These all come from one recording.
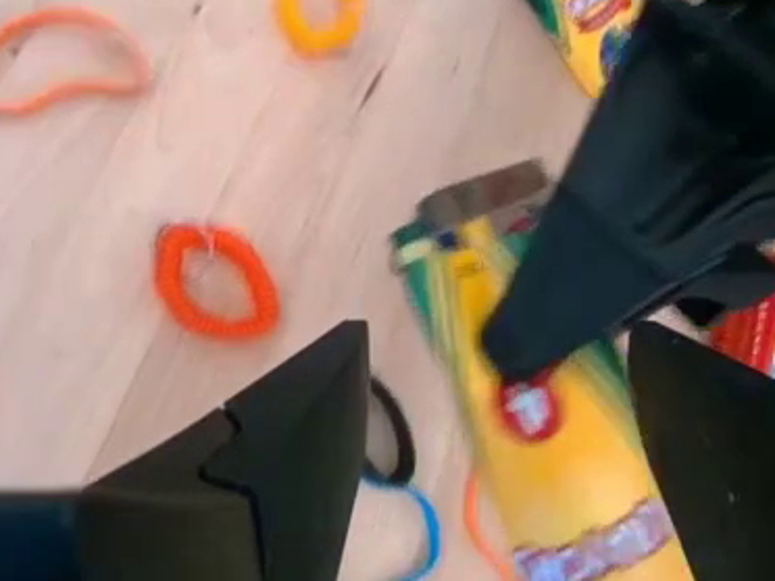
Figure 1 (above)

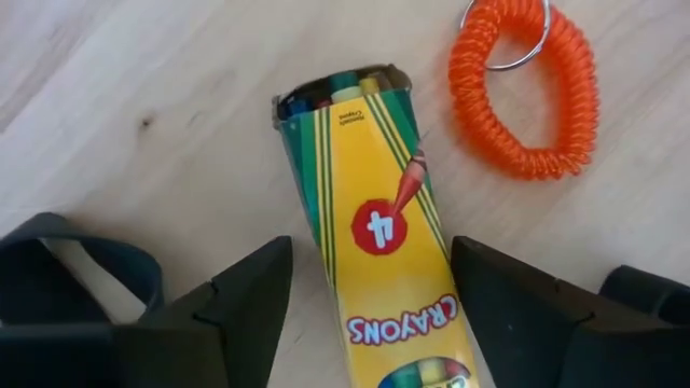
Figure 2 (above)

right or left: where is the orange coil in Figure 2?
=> Right
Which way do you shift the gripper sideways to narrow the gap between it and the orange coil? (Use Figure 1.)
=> Left
